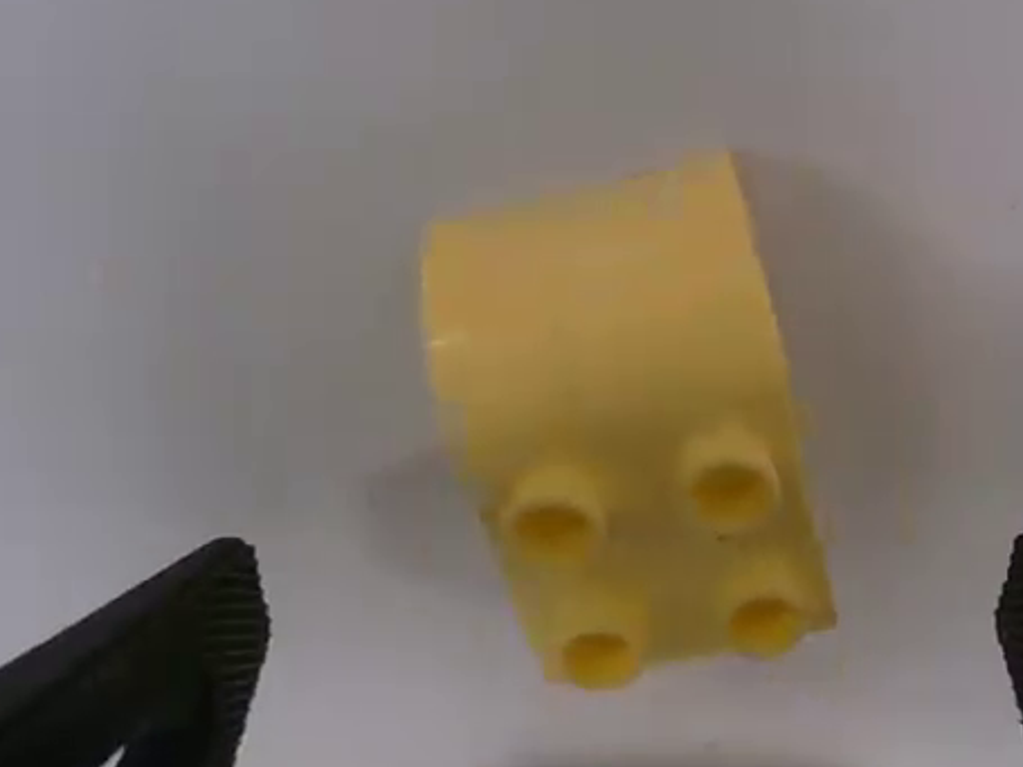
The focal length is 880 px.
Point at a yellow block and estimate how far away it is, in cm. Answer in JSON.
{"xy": [623, 370], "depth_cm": 7.9}
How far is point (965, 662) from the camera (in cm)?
12.7
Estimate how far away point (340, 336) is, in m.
0.102
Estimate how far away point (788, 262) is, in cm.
9.9
